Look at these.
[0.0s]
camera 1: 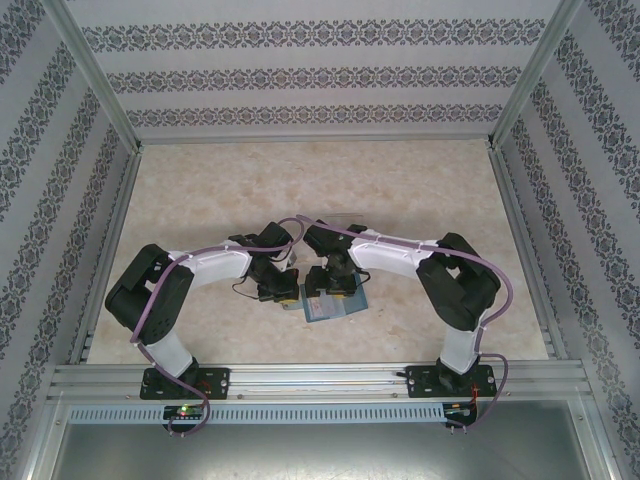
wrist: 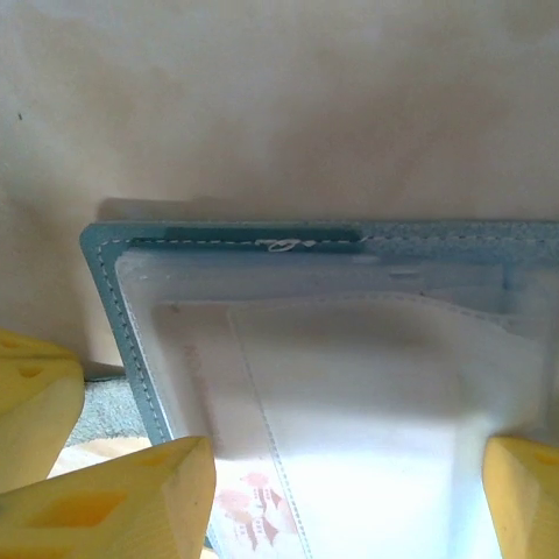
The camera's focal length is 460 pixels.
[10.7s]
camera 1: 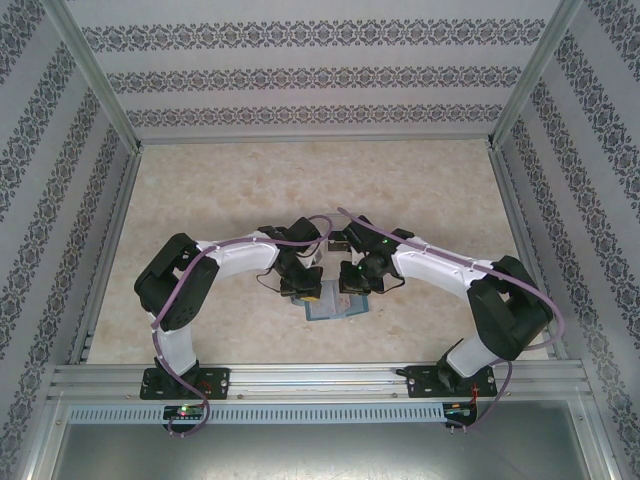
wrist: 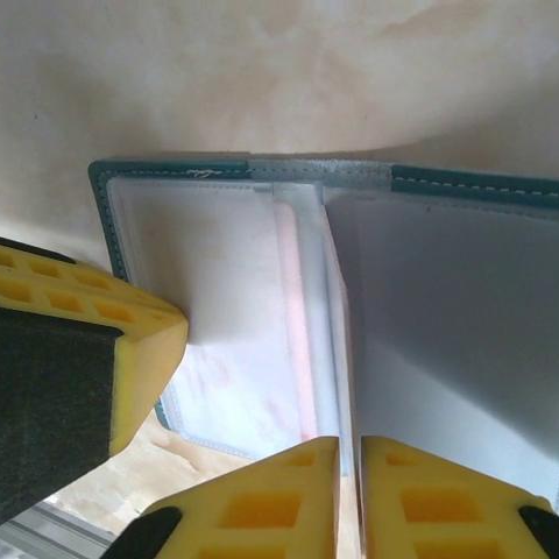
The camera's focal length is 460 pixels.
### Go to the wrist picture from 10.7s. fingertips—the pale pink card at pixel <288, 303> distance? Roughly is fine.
5 cm.

